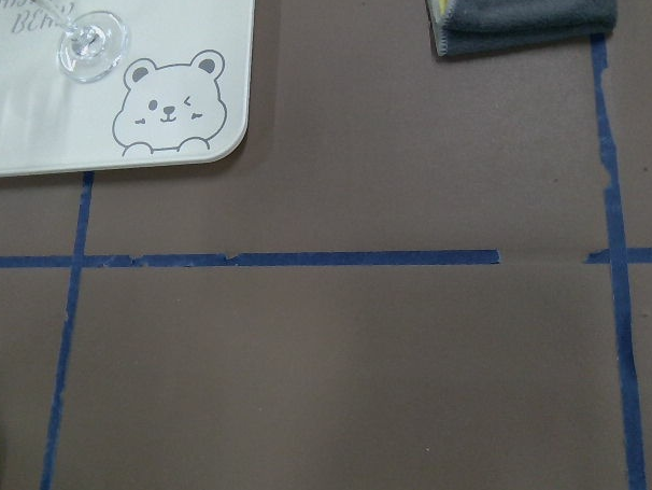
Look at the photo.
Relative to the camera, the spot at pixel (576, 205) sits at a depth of 33 cm.
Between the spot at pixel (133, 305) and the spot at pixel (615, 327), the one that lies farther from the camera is the spot at pixel (133, 305).
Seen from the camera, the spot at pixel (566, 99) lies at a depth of 35 cm.
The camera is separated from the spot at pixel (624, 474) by 29 cm.
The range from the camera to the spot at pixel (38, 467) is 37 cm.
